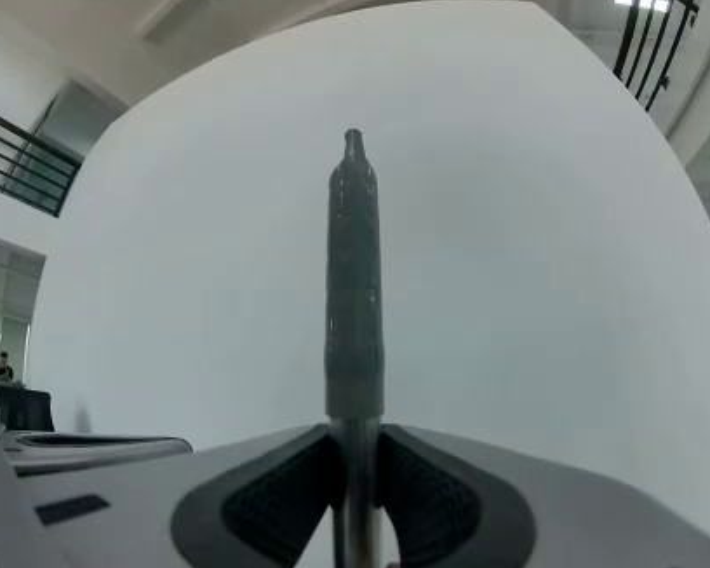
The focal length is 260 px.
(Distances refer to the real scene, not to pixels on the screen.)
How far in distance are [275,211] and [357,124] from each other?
0.742 ft

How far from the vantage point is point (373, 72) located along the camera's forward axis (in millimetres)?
491

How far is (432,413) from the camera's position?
0.918ft

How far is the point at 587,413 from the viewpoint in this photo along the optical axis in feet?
0.704

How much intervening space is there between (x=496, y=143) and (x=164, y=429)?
80.8cm

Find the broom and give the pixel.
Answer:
(352, 295)

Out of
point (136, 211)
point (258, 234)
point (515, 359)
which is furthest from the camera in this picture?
point (136, 211)

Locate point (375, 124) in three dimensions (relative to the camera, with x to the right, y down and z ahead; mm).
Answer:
(36, -292, 438)

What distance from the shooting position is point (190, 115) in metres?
0.831

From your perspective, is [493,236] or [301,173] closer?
[493,236]

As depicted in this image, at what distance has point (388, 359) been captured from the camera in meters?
0.316

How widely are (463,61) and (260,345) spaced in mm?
656

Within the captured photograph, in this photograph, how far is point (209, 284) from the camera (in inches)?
18.95

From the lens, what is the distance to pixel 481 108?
37.0 cm

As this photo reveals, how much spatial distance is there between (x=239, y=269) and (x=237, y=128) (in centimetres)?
45.1

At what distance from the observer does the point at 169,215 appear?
0.636 meters

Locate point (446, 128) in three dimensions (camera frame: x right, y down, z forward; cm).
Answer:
(14.9, -25.7, 38.2)

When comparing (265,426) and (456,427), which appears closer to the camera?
(456,427)
